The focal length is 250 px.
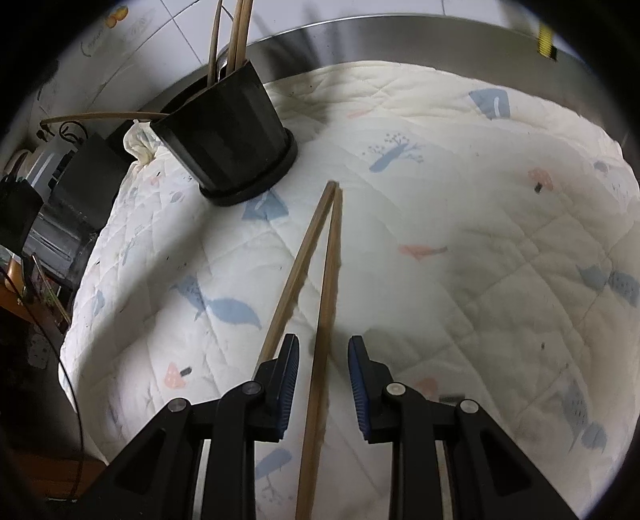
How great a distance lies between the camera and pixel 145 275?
0.222 meters

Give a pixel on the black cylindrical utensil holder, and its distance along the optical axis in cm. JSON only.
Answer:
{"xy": [227, 135], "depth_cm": 15.9}

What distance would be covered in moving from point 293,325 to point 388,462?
0.102 m

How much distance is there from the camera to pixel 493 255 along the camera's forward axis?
0.131m

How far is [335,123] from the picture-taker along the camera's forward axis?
232 millimetres

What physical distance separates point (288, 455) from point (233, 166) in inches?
8.57

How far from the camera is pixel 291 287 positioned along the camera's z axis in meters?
0.163

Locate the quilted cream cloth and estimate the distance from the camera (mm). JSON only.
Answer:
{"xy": [480, 223], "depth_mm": 142}

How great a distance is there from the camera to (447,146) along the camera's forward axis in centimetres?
17.5

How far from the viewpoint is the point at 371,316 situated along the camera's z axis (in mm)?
140

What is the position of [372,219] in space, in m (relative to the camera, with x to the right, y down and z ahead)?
(0.036, -0.040, 0.168)

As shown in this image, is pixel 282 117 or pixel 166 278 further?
pixel 282 117

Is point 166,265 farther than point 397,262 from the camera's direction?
Yes

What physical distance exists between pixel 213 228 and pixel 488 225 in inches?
9.11

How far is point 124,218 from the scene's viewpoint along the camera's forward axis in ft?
1.010

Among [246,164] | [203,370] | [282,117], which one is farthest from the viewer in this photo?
[282,117]

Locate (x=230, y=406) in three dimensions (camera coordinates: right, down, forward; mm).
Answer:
(-29, 41, 66)

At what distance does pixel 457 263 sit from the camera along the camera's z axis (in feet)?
0.449

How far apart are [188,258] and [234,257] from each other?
0.192ft
